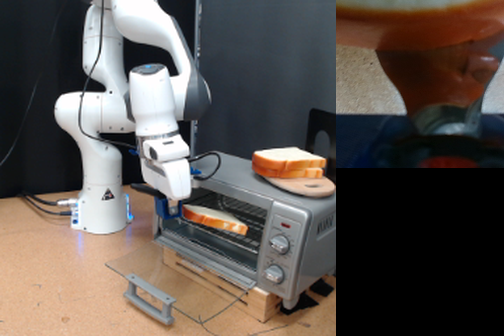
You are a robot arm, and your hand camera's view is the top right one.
- The spot at pixel (341, 49) is less than 50 centimetres from camera, true? Write 1 for yes and 0 for no.
= 1
- Is it more than 40 centimetres from the camera to the spot at pixel (359, 55)? Write 1 for yes and 0 for no.
= 0
- How far are the spot at pixel (359, 56) and the spot at pixel (341, 49) from each other in cm? Number only.
= 1.6
- What distance is the spot at pixel (359, 56) from the camera at in cm? Number only.
= 25.9
- depth of the spot at pixel (368, 103)
I need it in cm. Number only.
= 26.4
- what depth is the spot at pixel (365, 95) at
I need it in cm. Number only.
= 26.3
- Give the depth of the spot at pixel (363, 102) relative to the camera. I need it in cm. Number only.
= 26.4
